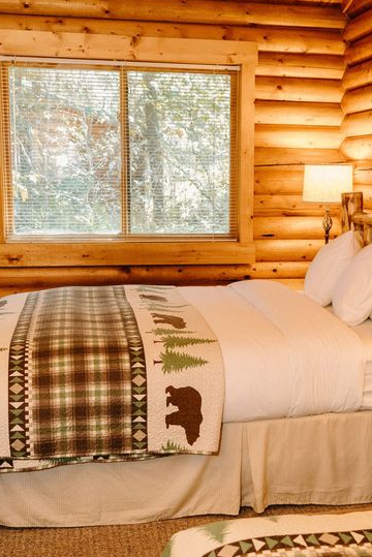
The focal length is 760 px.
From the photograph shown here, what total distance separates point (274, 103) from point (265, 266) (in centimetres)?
121

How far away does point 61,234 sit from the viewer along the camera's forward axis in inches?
215

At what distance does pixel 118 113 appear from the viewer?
5.46m

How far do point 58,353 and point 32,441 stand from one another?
0.37 meters

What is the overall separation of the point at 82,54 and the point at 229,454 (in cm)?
318

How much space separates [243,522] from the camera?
1.82m

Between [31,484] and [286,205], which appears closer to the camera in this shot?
[31,484]

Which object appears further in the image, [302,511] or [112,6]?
[112,6]

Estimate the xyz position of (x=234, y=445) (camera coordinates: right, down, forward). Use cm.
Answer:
(21, 73, 327)

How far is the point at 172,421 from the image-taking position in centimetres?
311

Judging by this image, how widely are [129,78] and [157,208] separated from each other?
0.94 meters

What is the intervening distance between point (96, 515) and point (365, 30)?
145 inches

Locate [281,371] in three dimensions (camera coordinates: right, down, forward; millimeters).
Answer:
(414, 403, 3240)

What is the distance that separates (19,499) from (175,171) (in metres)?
2.99

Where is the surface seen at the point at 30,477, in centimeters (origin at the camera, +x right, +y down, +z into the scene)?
(-65, 83, 320)

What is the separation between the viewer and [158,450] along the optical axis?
3.11 metres

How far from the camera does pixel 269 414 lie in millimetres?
3252

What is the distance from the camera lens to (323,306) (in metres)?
4.21

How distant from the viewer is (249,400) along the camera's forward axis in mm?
3208

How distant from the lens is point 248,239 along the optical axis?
5590 millimetres

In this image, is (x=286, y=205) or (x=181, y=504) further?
(x=286, y=205)
